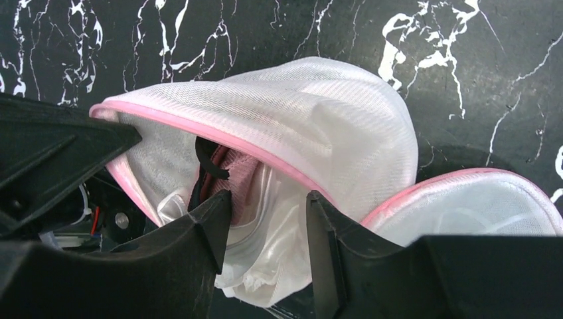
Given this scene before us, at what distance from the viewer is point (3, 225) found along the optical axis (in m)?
0.15

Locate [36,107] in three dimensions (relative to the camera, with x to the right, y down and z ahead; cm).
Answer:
(-13.9, -3.1, 16.1)

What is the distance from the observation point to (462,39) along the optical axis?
0.664ft

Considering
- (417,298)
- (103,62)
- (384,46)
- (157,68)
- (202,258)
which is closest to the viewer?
(417,298)

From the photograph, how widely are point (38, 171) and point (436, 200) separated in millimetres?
228

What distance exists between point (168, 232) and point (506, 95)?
23.3cm

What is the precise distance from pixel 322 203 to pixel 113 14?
0.31m

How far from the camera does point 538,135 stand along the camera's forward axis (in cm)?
19.8

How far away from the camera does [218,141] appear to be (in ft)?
0.46

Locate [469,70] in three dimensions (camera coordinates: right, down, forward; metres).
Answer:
(0.135, -0.066, 0.204)

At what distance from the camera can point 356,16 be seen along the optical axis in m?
0.22

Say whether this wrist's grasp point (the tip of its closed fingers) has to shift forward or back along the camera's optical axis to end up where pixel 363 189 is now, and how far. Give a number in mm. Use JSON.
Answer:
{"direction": "forward", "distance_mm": 31}

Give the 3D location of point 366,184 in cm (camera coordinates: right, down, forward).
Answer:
(5.3, 1.4, 18.0)

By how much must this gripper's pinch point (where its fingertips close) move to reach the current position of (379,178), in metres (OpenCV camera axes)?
(0.069, -0.008, 0.030)

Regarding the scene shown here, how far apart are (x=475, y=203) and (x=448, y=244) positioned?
17.4 cm

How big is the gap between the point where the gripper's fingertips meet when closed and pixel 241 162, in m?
0.03

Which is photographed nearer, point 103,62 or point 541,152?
point 541,152

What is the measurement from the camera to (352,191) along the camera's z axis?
0.18 meters

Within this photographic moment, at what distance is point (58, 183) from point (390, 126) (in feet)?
0.65

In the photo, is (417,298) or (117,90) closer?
(417,298)

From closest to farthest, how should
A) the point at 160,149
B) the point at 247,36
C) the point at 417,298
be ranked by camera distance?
the point at 417,298 → the point at 160,149 → the point at 247,36

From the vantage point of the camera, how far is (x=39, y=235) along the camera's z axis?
291 millimetres

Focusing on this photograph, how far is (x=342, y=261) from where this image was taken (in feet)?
0.21

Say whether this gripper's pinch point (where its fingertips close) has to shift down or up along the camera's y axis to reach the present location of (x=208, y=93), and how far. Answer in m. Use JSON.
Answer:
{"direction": "up", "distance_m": 0.053}

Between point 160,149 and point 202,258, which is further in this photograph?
point 160,149

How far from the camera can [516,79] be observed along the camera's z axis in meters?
0.20

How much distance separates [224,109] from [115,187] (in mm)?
255
